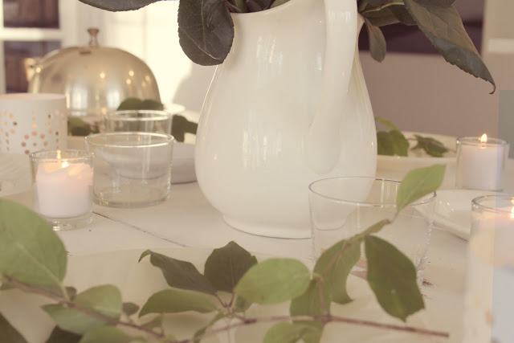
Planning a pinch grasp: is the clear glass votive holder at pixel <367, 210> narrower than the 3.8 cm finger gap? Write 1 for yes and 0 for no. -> 0
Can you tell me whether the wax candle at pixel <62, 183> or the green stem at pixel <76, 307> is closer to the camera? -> The green stem.
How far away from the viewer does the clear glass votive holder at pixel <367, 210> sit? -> 68.9 cm.
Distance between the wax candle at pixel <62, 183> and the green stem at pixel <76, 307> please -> 32.8 cm.
